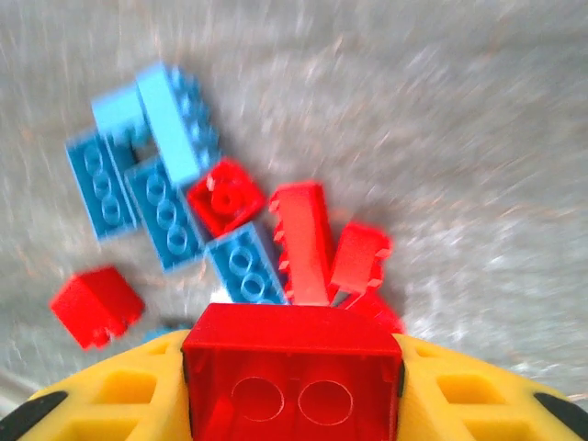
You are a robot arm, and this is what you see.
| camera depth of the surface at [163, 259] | 21.2 centimetres. |
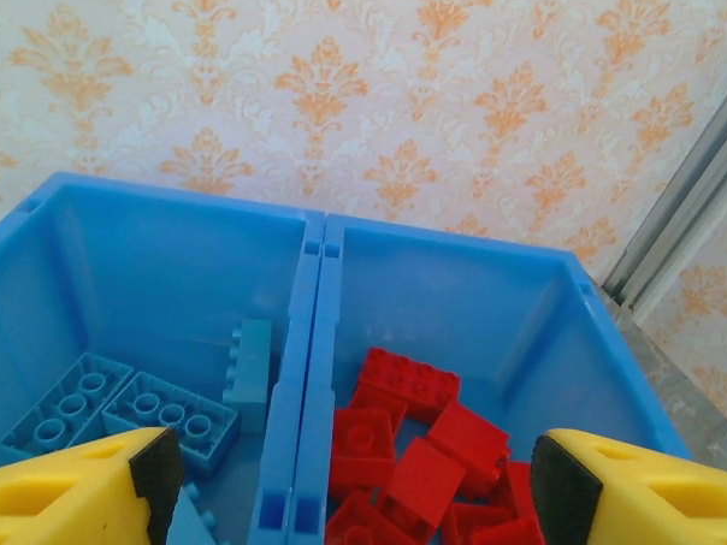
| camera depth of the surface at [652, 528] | 6.0 centimetres. |
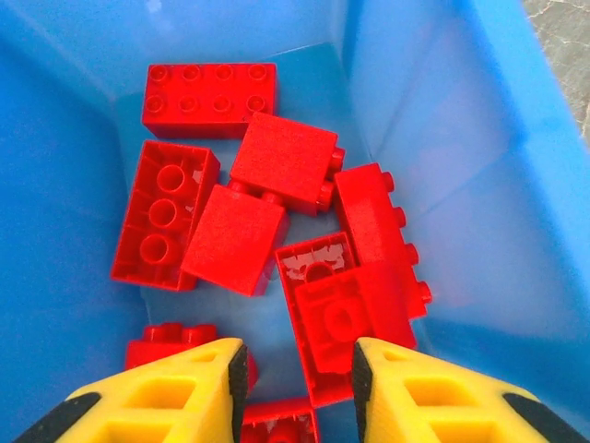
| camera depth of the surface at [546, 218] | 6.9 centimetres. |
